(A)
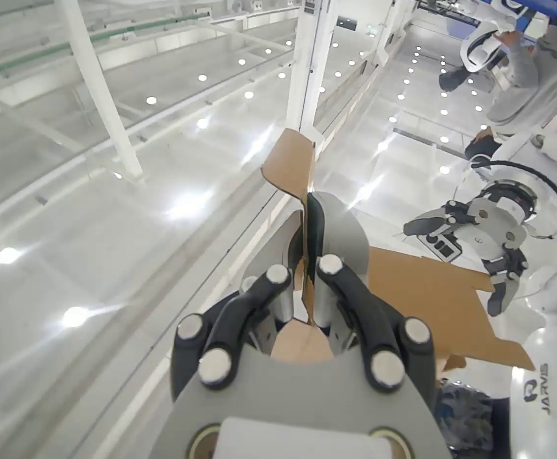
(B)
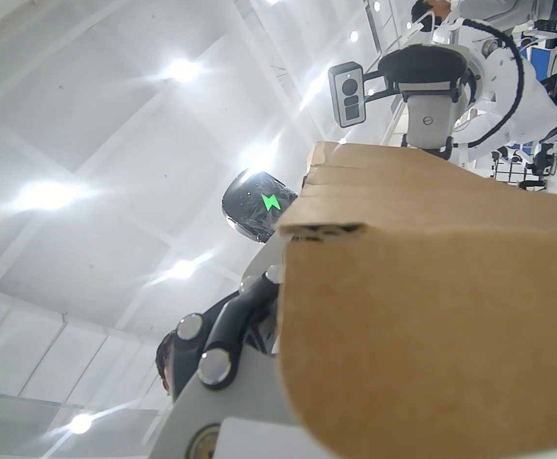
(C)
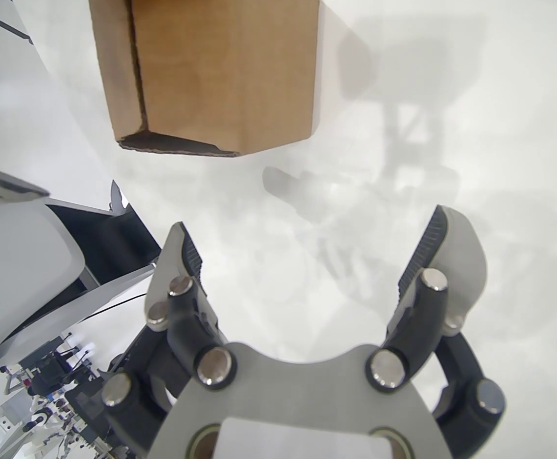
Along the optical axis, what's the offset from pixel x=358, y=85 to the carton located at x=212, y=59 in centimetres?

-5.3

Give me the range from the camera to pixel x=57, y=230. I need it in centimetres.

35.9

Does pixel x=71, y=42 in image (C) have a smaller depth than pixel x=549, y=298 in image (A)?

yes

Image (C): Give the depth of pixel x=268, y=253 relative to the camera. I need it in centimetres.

21.9

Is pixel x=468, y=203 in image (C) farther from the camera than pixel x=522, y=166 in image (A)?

no

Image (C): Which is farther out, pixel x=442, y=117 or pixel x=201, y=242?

pixel x=201, y=242

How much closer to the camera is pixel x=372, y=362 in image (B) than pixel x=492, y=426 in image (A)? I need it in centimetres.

35.4

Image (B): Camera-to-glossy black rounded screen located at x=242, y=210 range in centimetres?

55.8

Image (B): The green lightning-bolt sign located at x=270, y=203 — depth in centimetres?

55.7

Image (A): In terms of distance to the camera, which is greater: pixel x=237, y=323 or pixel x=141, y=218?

pixel x=141, y=218

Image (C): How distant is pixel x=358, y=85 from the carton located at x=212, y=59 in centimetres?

9.2

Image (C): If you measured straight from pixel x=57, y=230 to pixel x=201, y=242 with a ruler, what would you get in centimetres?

27.0

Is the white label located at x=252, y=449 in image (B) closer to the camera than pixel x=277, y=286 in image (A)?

yes

